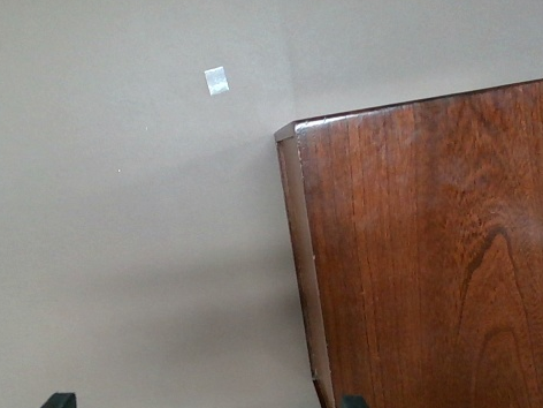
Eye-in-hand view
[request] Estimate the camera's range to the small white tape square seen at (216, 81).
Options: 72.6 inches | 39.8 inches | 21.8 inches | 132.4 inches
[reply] 21.8 inches
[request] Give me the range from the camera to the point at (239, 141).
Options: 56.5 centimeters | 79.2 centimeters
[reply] 56.5 centimeters
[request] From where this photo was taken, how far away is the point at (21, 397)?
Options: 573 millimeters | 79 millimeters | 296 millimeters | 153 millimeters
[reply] 573 millimeters
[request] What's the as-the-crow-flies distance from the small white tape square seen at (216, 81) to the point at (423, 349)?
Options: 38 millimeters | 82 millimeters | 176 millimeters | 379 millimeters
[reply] 379 millimeters
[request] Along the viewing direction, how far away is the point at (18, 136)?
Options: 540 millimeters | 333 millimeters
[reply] 540 millimeters
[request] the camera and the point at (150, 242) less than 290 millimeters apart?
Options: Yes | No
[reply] No
